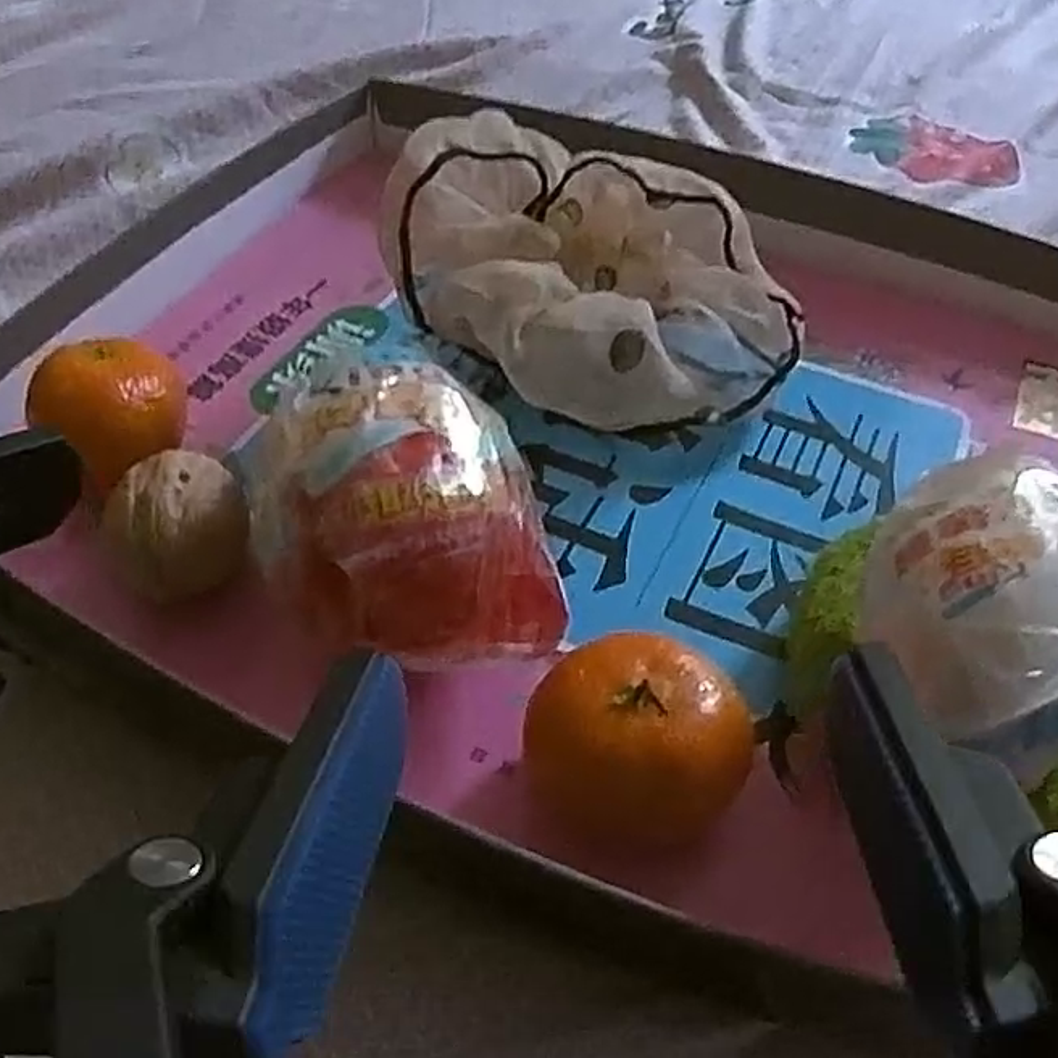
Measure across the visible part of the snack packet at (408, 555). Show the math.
Real size ~ 5.6 cm
Endpoints: (393, 363), (417, 663)
Apparent size = sqrt((417 - 393)**2 + (663 - 363)**2) = 301 px
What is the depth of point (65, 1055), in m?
0.05
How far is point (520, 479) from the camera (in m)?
0.19
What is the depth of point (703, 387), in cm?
23.4
